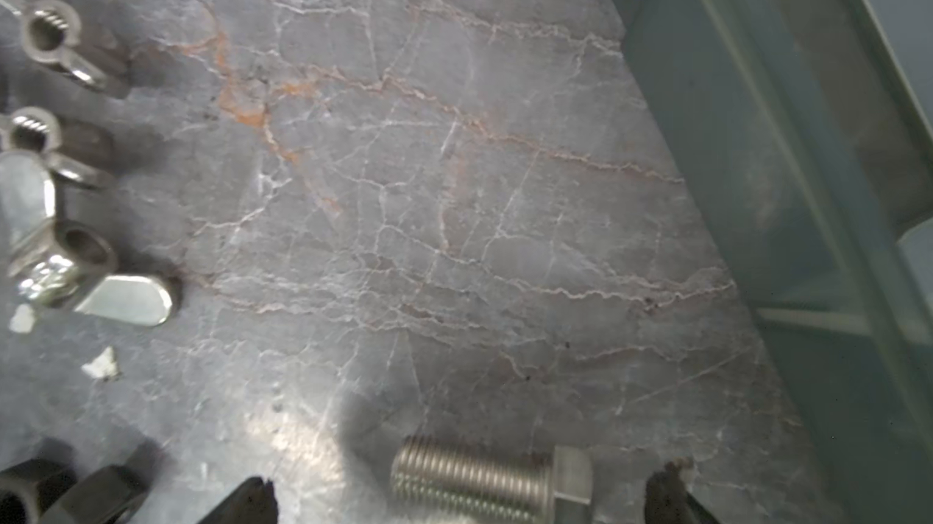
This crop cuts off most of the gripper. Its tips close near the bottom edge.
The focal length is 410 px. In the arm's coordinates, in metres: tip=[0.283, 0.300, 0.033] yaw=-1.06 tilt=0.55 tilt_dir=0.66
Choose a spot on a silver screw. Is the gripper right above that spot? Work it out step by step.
Silver screw: at (494, 490)
Spot straight below the gripper: (456, 474)
Offset right in the image ≈ 0.011 m
Offset up in the image ≈ -0.004 m
Image right, in the arm's axes = (cos(yaw), sin(yaw)) = (cos(-1.06), sin(-1.06)) = (0.489, -0.872)
Image up, in the arm's axes = (-sin(yaw), cos(yaw)) = (0.872, 0.489)
Move = offset right × image right + offset up × image up = 0.011 × (0.489, -0.872) + (-0.004) × (0.872, 0.489) = (0.002, -0.012) m
Goal = tip + move = (0.283, 0.300) + (0.002, -0.012) = (0.285, 0.288) m
Distance to move = √(0.002² + (-0.012)²) = 0.012 m
Lined up (within 0.02 m)? 0.012 < 0.02, so yes
